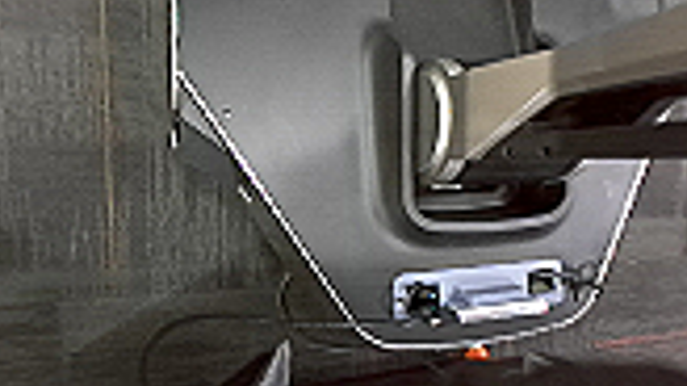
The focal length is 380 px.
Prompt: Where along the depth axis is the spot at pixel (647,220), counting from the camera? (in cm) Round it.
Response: 97

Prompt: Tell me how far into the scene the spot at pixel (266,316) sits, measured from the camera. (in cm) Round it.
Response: 72

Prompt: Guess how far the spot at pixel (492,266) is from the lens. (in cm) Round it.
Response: 44

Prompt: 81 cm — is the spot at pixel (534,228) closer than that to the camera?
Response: Yes

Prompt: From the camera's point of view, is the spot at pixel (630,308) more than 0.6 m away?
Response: Yes

